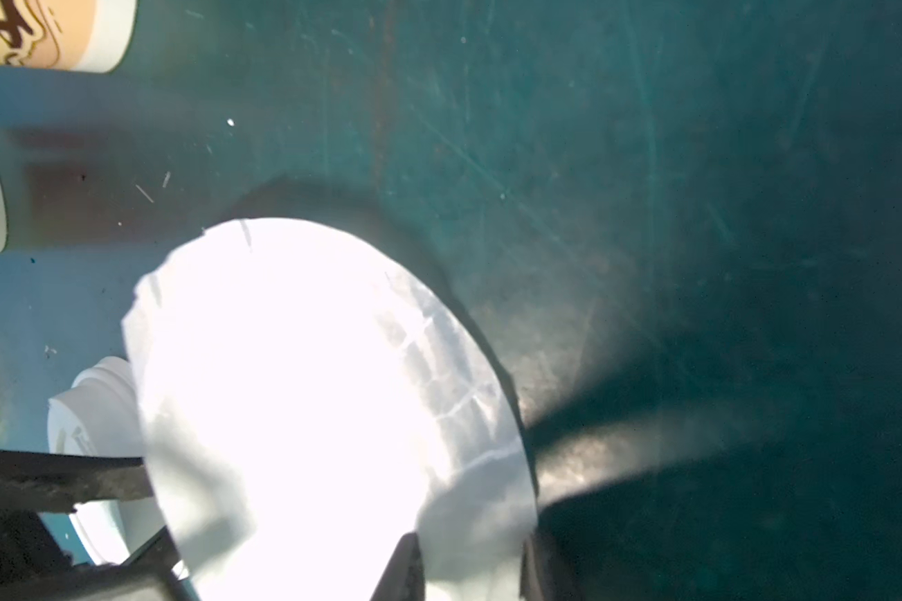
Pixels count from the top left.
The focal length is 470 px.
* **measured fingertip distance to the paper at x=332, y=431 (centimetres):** 4.0
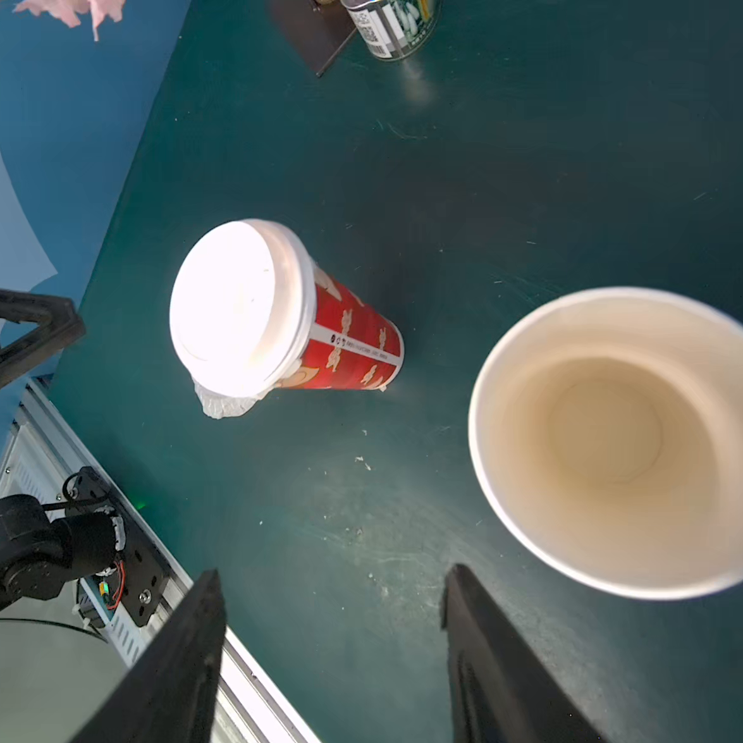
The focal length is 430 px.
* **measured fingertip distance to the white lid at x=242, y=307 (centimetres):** 14.6
